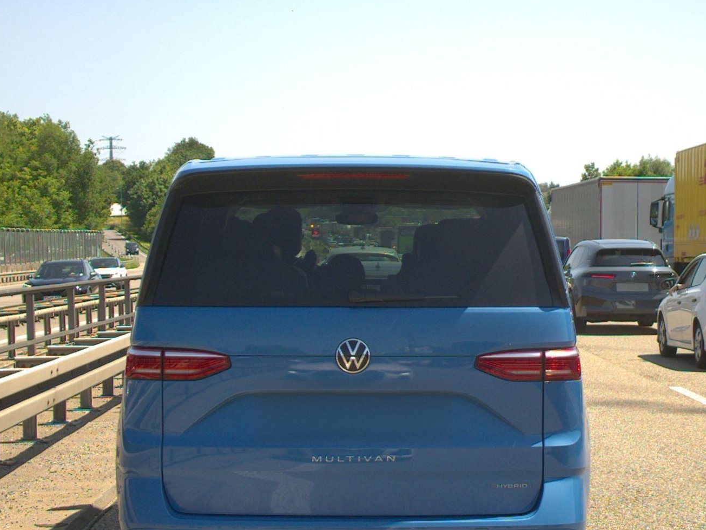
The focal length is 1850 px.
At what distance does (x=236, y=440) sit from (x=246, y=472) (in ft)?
0.43

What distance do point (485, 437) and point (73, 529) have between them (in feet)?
10.4

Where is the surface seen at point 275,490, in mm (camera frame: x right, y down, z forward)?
(-290, 844, 6978)

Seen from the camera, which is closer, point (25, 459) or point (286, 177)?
point (286, 177)

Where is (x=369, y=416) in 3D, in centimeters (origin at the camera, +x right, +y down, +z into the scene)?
(6, 57, 706)

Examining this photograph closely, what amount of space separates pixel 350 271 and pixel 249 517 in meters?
1.13

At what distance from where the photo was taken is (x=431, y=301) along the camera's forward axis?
23.4ft

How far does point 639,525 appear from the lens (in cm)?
1017

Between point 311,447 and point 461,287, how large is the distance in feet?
2.73

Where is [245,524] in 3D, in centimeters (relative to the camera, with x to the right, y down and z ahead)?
(-40, 97, 697)

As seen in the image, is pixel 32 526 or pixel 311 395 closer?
pixel 311 395

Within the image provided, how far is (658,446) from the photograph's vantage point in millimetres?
14080

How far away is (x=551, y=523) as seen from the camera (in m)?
6.96

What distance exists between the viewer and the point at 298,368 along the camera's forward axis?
22.8 ft

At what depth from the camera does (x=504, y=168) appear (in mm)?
7716

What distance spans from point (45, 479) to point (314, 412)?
482 cm

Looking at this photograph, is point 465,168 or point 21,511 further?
point 21,511

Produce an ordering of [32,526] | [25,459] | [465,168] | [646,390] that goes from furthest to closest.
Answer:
[646,390], [25,459], [32,526], [465,168]

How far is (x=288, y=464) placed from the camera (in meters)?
6.95

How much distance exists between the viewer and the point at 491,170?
735 centimetres

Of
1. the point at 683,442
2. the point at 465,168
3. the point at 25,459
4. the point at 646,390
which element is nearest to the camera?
the point at 465,168

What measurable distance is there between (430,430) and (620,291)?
25967mm

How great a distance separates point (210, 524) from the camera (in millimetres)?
6991
